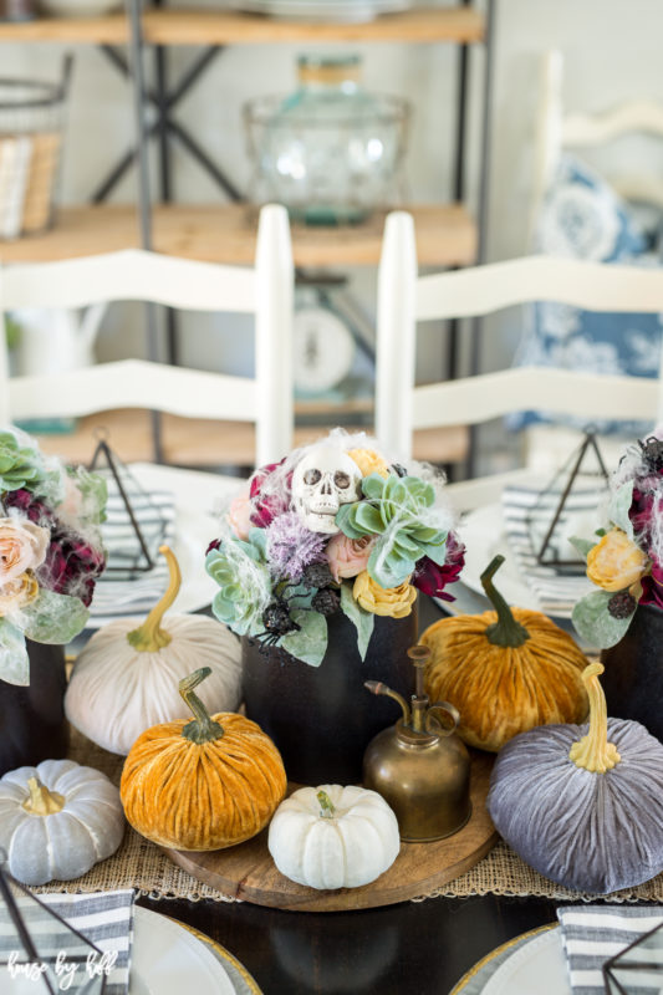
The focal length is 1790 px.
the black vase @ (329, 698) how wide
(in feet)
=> 0.5
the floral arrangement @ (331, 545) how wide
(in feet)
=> 0.6
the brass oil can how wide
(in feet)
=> 0.3
